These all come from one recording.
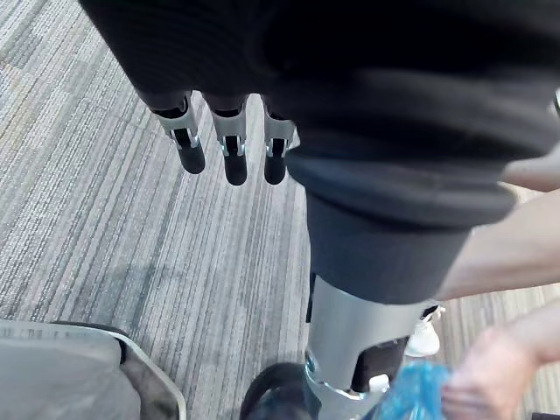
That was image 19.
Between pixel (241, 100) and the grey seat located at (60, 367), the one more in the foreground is pixel (241, 100).
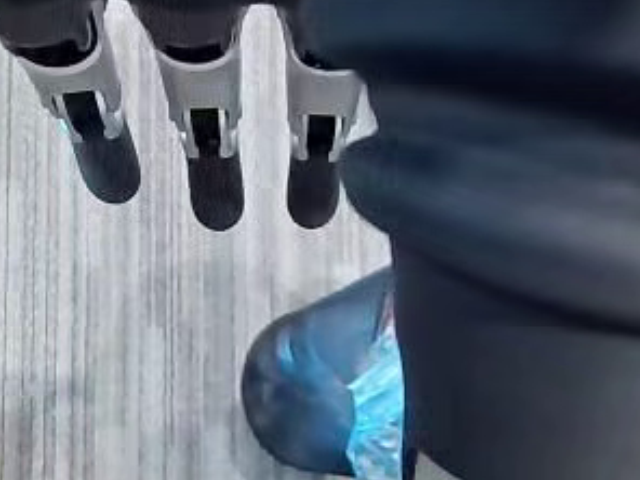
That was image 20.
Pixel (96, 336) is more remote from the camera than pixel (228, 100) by 41.4 centimeters.
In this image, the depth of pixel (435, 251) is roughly 5.8 centimeters.
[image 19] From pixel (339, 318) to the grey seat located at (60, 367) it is 35.4 centimeters.
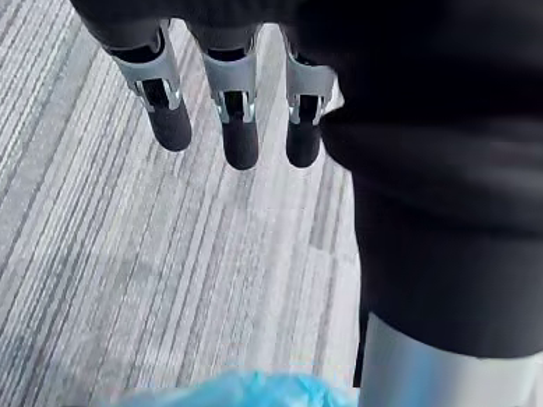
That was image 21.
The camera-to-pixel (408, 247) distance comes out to 6.1 centimeters.
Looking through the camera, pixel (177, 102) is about 15.3 centimeters away.
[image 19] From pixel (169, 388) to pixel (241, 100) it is 36.1 centimeters.
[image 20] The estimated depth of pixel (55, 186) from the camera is 60.4 centimeters.
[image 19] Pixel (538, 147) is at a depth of 5.2 centimeters.
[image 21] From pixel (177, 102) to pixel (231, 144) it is 4.1 centimeters.
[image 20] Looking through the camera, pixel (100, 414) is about 57.5 centimeters away.
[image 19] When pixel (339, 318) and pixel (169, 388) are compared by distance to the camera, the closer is pixel (339, 318).
